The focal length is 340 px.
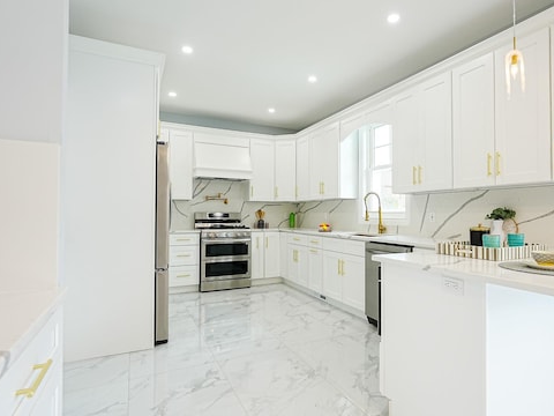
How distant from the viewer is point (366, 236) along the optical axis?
12.4 ft

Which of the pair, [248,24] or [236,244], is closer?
[248,24]

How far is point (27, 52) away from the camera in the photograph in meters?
1.46

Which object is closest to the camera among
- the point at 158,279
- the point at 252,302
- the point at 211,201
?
the point at 158,279

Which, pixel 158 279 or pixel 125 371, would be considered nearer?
pixel 125 371

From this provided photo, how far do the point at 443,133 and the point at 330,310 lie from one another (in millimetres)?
2333

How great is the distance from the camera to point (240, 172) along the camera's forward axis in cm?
546

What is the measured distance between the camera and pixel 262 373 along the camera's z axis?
2.47 meters

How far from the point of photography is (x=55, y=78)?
1.48 meters

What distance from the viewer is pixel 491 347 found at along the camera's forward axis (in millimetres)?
1375

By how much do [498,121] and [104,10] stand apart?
3.17 metres

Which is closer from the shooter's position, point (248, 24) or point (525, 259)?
point (525, 259)

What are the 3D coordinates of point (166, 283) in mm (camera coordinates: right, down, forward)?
(-979, 681, 3173)

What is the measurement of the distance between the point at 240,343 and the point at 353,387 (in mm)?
1179

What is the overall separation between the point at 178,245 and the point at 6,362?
14.2 feet

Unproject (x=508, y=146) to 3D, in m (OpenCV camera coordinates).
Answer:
(1.70, -0.45, 2.36)

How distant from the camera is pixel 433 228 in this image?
3.41 m

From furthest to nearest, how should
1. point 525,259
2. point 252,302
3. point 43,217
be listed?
point 252,302
point 525,259
point 43,217

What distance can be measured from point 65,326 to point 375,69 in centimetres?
374

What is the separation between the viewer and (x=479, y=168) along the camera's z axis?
2587 millimetres

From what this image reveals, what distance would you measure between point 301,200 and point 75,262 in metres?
3.37

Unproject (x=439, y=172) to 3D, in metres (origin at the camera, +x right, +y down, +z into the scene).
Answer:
(1.46, -0.32, 2.94)

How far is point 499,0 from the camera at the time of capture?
2.33m
